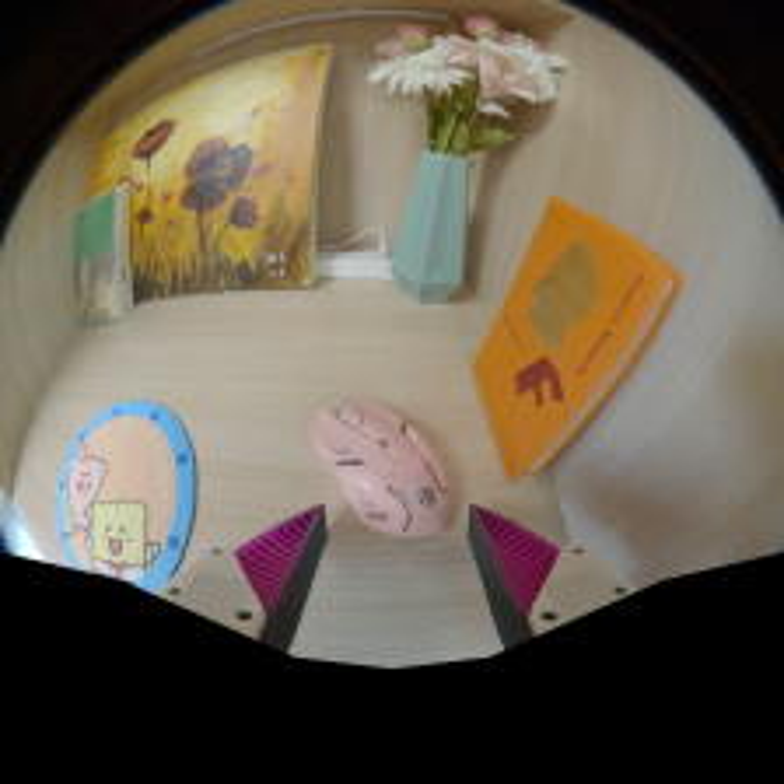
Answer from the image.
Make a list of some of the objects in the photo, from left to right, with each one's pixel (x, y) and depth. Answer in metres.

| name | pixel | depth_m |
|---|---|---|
| white power strip | [327, 264] | 0.413 |
| pink computer mouse | [383, 467] | 0.185 |
| teal vase | [428, 257] | 0.331 |
| orange book | [586, 302] | 0.149 |

